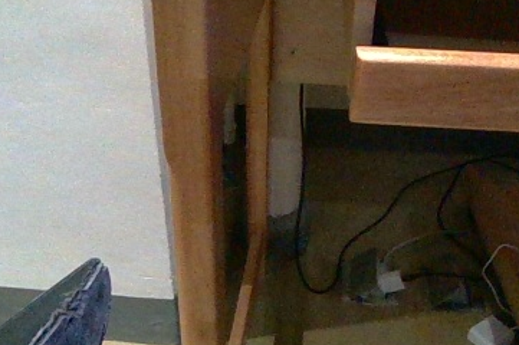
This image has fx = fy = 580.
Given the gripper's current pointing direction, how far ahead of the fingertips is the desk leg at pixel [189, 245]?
Along the tool axis, the desk leg at pixel [189, 245] sits beyond the tool tip by 30.1 cm.
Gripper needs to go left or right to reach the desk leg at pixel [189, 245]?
Measured against the claw, the desk leg at pixel [189, 245] lies left.
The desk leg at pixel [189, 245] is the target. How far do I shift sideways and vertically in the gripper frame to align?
To center the desk leg at pixel [189, 245] on the tool axis, the gripper moves 8.8 cm left and 22.5 cm down.
